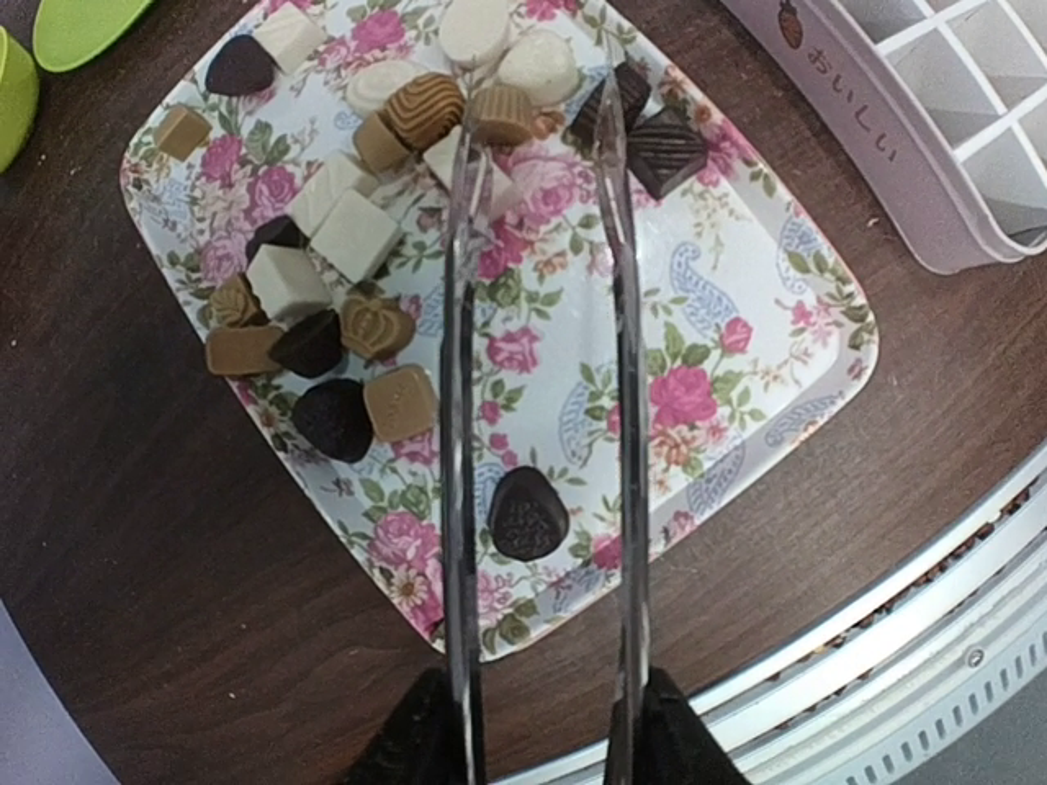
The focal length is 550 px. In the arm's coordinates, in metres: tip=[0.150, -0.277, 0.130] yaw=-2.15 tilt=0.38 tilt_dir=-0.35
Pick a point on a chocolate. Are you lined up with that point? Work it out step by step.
Chocolate: at (529, 519)
Going straight down, the gripper lands at: (568, 536)
Error right in the image: about -0.014 m
Error up in the image: about 0.008 m
Image right, in the arm's axes = (cos(yaw), sin(yaw)) = (cos(-2.15), sin(-2.15)) = (-0.547, -0.837)
Image up, in the arm's axes = (-sin(yaw), cos(yaw)) = (0.837, -0.547)
Move = error right * image right + error up * image up = -0.014 * (-0.547, -0.837) + 0.008 * (0.837, -0.547) = (0.014, 0.007) m
New position = tip + move = (0.150, -0.277) + (0.014, 0.007) = (0.164, -0.270) m
Length of the move = sqrt(0.014^2 + 0.007^2) = 0.016 m
Lined up (within 0.02 m)? 0.016 < 0.02, so yes
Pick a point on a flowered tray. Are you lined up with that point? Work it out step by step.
Flowered tray: at (761, 327)
Going straight down, the gripper lands at: (568, 536)
Error right in the image: about 0.072 m
Error up in the image: about 0.078 m
Image right, in the arm's axes = (cos(yaw), sin(yaw)) = (cos(-2.15), sin(-2.15)) = (-0.547, -0.837)
Image up, in the arm's axes = (-sin(yaw), cos(yaw)) = (0.837, -0.547)
Move = error right * image right + error up * image up = 0.072 * (-0.547, -0.837) + 0.078 * (0.837, -0.547) = (0.026, -0.103) m
New position = tip + move = (0.150, -0.277) + (0.026, -0.103) = (0.176, -0.380) m
Length of the move = sqrt(0.026^2 + (-0.103)^2) = 0.106 m
Lined up (within 0.02 m)? 0.106 >= 0.02, so no
